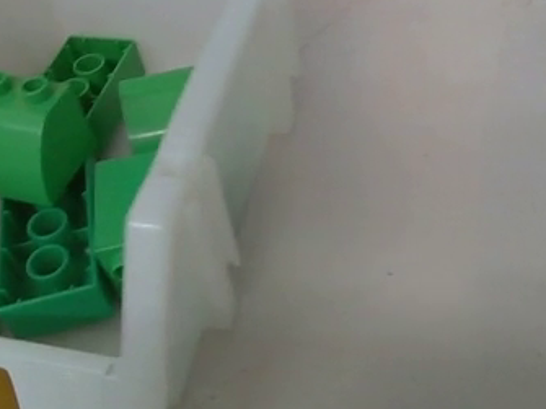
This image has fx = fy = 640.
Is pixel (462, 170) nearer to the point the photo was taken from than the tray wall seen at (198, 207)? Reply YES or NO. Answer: NO
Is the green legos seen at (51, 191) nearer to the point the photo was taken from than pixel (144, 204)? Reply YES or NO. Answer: NO
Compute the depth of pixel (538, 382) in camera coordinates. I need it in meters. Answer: 0.193 m
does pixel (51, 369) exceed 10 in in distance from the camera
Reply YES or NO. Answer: NO
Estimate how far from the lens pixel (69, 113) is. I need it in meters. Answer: 0.225 m
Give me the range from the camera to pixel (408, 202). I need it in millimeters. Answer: 241 mm
